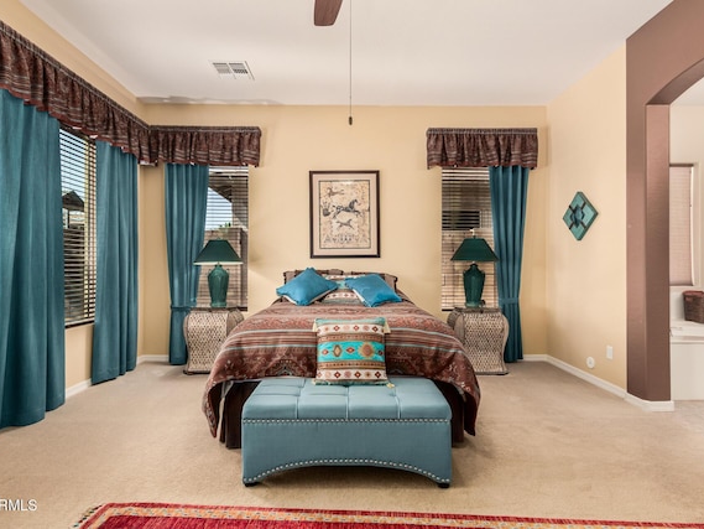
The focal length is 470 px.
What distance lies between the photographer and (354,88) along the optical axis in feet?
16.1

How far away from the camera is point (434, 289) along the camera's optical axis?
17.8 feet

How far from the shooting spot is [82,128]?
12.8ft

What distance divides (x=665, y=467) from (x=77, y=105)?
474 cm

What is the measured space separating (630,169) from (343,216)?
2.81m

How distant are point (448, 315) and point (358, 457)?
3219 mm

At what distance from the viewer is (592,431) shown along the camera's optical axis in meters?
3.14

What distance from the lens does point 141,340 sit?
5.32 metres

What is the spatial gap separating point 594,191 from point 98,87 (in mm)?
4710

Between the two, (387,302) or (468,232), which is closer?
(387,302)

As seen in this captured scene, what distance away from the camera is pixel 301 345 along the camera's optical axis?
297cm

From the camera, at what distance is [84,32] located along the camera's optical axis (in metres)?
3.75

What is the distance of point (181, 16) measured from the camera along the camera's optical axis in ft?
11.6

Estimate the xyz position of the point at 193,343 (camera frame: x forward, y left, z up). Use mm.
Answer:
(4758, 1602, -800)

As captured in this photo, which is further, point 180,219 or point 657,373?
point 180,219

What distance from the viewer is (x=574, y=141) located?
4850 mm

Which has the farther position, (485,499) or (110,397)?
(110,397)

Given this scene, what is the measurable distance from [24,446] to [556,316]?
494cm

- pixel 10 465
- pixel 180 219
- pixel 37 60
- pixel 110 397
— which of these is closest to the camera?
pixel 10 465

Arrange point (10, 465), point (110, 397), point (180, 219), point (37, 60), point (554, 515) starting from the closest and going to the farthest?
point (554, 515)
point (10, 465)
point (37, 60)
point (110, 397)
point (180, 219)

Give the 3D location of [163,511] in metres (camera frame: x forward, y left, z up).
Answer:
(2.09, 0.84, -1.09)

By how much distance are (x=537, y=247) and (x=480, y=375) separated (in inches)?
68.7

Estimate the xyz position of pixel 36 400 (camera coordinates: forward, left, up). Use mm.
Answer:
(3236, 2179, -940)
